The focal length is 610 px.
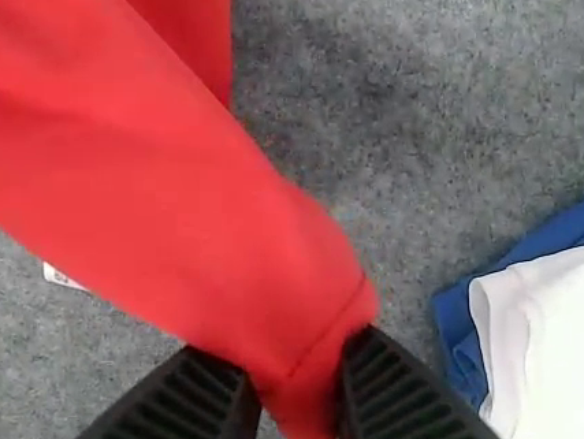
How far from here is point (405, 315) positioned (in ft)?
0.955

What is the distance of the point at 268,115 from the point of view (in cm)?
27.5

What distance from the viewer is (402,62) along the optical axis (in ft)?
0.913

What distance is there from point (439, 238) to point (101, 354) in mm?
161

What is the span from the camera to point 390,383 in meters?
0.107

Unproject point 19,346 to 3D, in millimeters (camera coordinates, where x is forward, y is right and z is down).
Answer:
(274, -115, 54)

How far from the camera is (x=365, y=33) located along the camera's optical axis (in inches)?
10.83

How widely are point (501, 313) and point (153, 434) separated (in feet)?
0.646

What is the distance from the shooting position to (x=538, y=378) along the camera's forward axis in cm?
25.8

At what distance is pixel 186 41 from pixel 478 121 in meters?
0.137

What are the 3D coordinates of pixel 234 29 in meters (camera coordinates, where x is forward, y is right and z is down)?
(0.270, -0.025, -0.082)

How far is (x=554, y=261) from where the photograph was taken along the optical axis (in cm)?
26.4

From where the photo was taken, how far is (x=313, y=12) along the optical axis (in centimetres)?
27.2

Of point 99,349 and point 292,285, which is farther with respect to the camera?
point 99,349

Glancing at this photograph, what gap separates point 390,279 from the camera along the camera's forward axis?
0.946 feet

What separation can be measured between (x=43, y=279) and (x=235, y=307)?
0.176 m

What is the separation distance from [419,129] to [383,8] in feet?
0.185

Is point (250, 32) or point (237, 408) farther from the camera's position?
point (250, 32)

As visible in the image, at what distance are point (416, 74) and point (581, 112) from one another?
86mm

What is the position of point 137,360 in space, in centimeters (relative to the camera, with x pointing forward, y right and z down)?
(28.0, -6.8, 6.2)

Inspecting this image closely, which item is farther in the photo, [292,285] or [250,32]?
[250,32]
